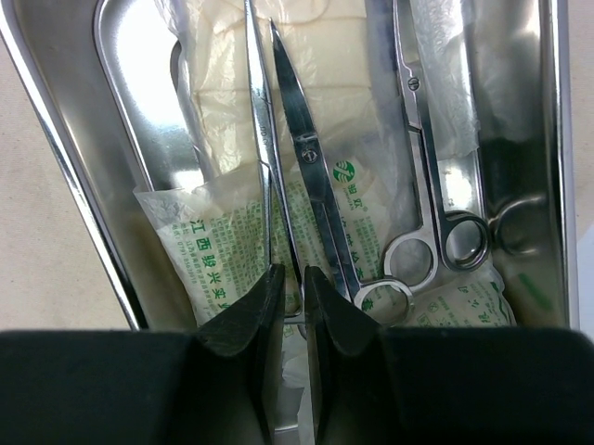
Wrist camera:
<question>closer to camera: the point at 36,223 or the point at 68,43? Tell me briefly.</question>
<answer>The point at 68,43 is nearer the lens.</answer>
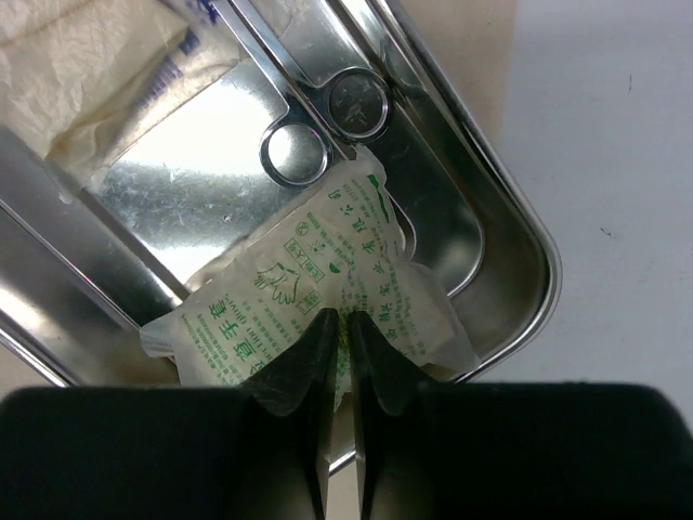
<question>closer to camera: the point at 47,372 or the point at 474,416? Tell me briefly.</question>
<answer>The point at 474,416 is nearer the lens.</answer>
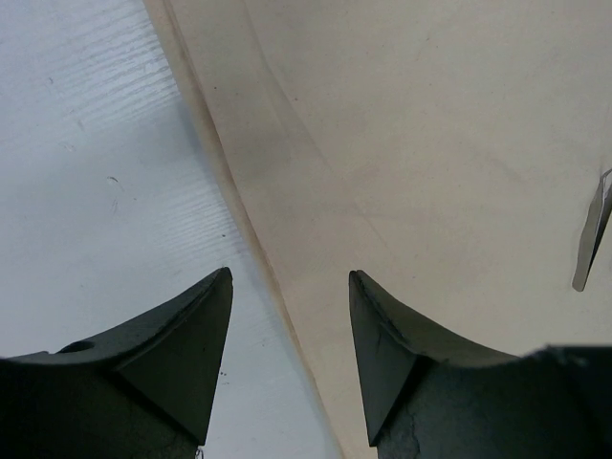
<question>closer to camera: the point at 120,79 or the point at 166,446? Tell me briefly.</question>
<answer>The point at 166,446 is nearer the lens.</answer>
